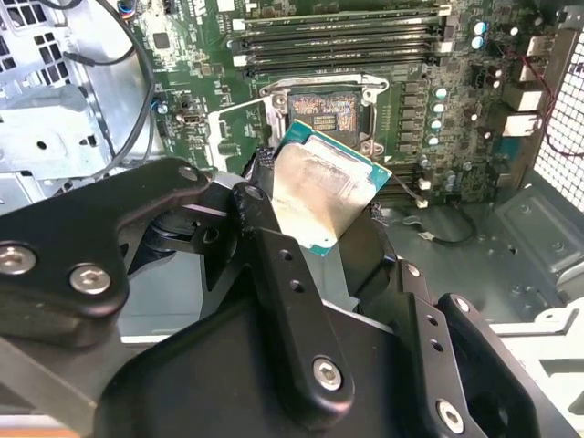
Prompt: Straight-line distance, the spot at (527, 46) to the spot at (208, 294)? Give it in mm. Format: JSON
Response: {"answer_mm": 284}

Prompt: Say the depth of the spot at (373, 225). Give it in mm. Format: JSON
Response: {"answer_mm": 139}

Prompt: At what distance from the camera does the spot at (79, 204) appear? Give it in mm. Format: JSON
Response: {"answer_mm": 74}

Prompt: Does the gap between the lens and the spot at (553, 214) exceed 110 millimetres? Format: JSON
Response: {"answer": true}

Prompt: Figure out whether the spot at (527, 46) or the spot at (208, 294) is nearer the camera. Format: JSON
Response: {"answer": "spot at (208, 294)"}

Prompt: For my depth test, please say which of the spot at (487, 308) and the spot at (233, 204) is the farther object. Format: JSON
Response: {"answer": "spot at (487, 308)"}

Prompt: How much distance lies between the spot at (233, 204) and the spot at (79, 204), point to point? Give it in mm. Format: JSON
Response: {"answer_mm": 44}

